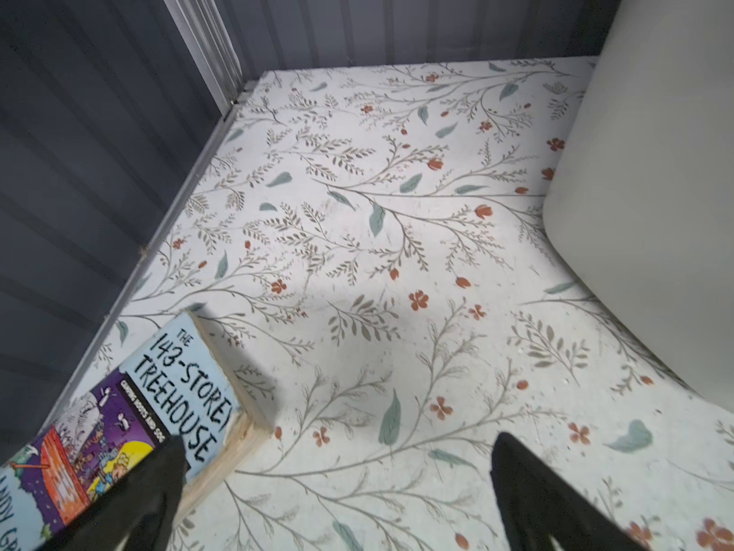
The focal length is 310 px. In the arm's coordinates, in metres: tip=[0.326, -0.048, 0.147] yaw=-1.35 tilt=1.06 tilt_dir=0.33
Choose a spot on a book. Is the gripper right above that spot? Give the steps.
Book: at (172, 391)
Going straight down, the gripper lands at: (372, 475)
Error right in the image ≈ -0.145 m
Error up in the image ≈ 0.052 m
Image right, in the arm's axes = (cos(yaw), sin(yaw)) = (cos(-1.35), sin(-1.35)) = (0.219, -0.976)
Image up, in the arm's axes = (-sin(yaw), cos(yaw)) = (0.976, 0.219)
Move = error right × image right + error up × image up = -0.145 × (0.219, -0.976) + 0.052 × (0.976, 0.219) = (0.019, 0.153) m
New position = tip + move = (0.326, -0.048) + (0.019, 0.153) = (0.345, 0.105) m
Distance to move = √(0.019² + 0.153²) = 0.154 m
Lined up (within 0.02 m)? 0.154 ≥ 0.02, so no
